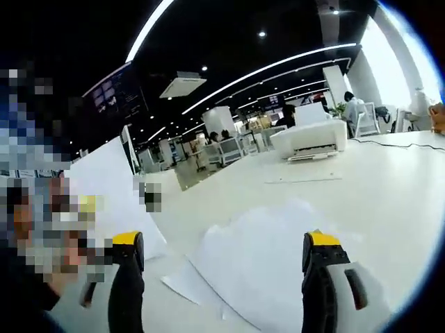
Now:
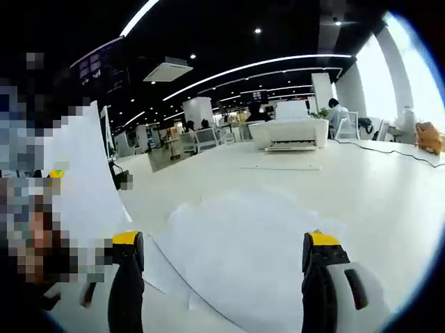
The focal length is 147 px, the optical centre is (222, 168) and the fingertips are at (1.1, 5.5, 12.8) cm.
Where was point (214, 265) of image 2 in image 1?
[242, 281]
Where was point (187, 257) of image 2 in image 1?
[219, 272]
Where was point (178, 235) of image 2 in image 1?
[210, 255]
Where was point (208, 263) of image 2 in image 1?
[237, 279]
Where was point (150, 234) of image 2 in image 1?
[185, 255]
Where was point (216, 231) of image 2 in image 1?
[244, 250]
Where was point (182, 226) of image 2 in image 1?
[215, 246]
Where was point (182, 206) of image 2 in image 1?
[213, 226]
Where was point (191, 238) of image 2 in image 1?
[222, 257]
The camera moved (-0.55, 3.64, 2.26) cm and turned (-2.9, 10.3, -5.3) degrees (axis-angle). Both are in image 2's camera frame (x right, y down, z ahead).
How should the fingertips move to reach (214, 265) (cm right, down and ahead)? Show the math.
Match in image 1: (242, 281)
Lens distortion: too large to triangulate
Estimated depth ~ 16.4 cm
Right of the camera ~ -1.1 cm
Down from the camera ~ 12.9 cm
Offset = (right, down, depth) - fingertips = (-1.1, 12.9, 16.4) - (1.1, 5.5, 12.8) = (-2.2, 7.4, 3.6) cm
Would closing now pinch that exact spot? no
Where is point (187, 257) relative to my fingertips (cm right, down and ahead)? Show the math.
Match in image 1: (219, 272)
Lens distortion: too large to triangulate
Estimated depth ~ 18.3 cm
Right of the camera ~ -5.2 cm
Down from the camera ~ 13.0 cm
Offset = (right, down, depth) - fingertips = (-5.2, 13.0, 18.3) - (1.1, 5.5, 12.8) = (-6.3, 7.5, 5.5) cm
Would closing now pinch that exact spot? no
